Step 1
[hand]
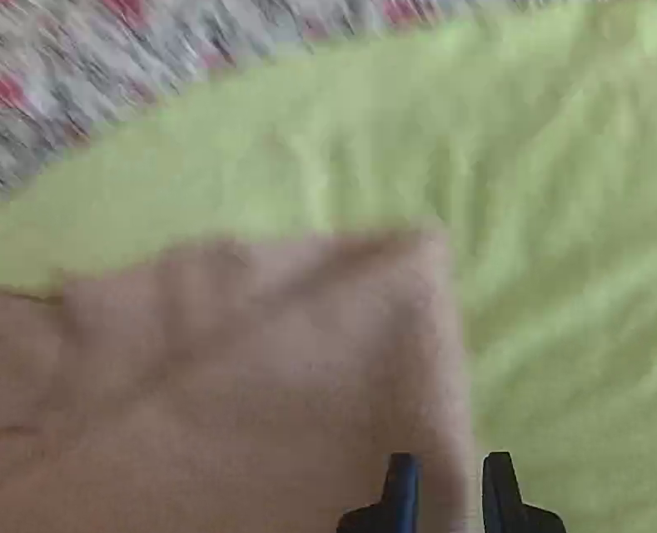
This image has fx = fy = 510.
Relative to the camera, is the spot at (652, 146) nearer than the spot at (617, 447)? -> Nope.
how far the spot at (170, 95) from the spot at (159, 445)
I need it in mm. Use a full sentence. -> From the spot at (170, 95) to the spot at (159, 445) it is 270 mm.
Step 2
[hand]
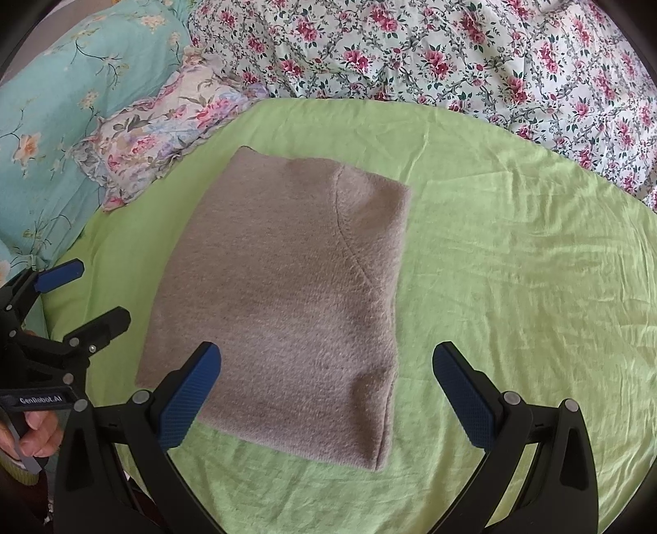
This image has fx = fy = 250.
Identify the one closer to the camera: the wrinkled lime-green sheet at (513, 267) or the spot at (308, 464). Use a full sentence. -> Between the wrinkled lime-green sheet at (513, 267) and the spot at (308, 464), the one that comes first in depth is the spot at (308, 464).
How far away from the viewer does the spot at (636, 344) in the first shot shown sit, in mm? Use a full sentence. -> The depth of the spot at (636, 344) in the first shot shown is 138 mm.
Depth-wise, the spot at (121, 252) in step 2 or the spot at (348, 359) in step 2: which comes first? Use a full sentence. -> Between the spot at (121, 252) in step 2 and the spot at (348, 359) in step 2, the one closer to the camera is the spot at (348, 359) in step 2.
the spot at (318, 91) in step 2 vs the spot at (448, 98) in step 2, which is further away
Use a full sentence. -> Of the spot at (318, 91) in step 2 and the spot at (448, 98) in step 2, the one sitting further away is the spot at (318, 91) in step 2.
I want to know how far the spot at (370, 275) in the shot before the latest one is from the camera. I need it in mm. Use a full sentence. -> The depth of the spot at (370, 275) in the shot before the latest one is 183 mm.
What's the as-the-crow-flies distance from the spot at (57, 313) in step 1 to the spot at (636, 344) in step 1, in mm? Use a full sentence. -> The actual distance between the spot at (57, 313) in step 1 and the spot at (636, 344) in step 1 is close to 269 mm.
